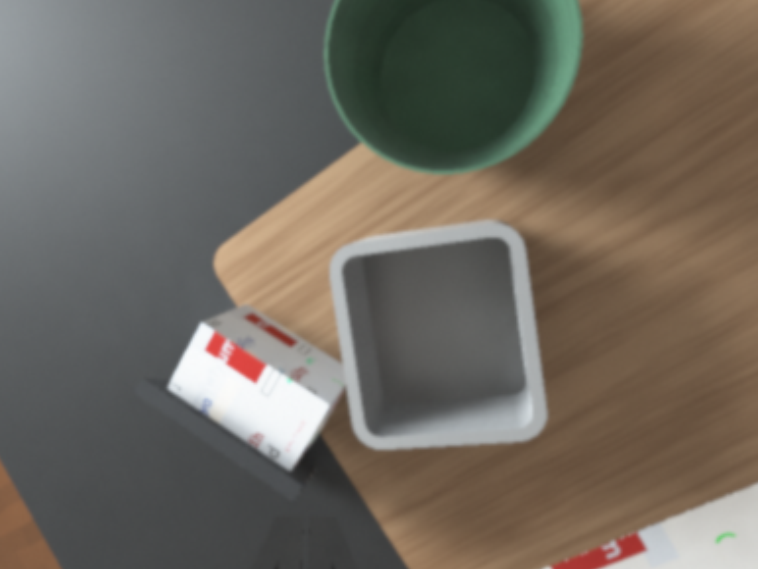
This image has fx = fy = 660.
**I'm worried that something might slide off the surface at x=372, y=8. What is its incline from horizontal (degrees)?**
79 degrees

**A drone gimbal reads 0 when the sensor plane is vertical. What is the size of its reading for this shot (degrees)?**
78 degrees

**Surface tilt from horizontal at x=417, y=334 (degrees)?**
0 degrees

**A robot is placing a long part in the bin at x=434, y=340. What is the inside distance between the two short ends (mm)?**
79 millimeters

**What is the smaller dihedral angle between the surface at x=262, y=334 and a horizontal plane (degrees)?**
90 degrees

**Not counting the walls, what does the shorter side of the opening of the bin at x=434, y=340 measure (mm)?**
69 millimeters

